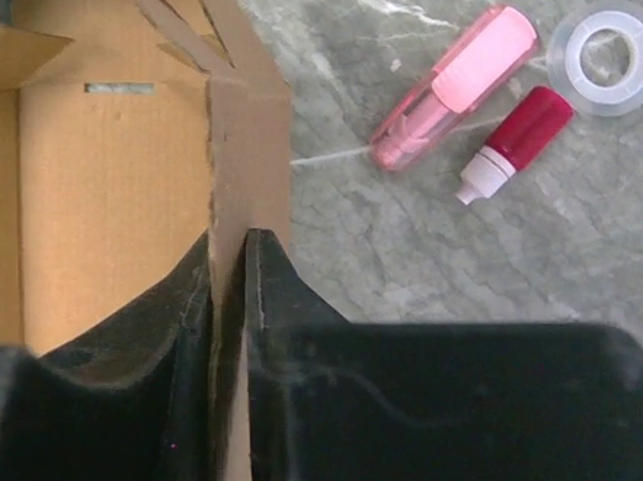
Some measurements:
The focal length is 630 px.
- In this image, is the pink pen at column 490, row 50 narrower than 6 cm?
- Yes.
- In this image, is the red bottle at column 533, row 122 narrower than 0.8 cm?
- No.
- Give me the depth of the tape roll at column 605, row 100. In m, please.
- 0.273 m.
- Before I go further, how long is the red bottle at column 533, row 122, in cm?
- 6.0 cm.
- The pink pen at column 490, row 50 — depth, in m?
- 0.263 m.
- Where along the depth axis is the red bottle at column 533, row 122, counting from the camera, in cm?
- 26.3 cm.
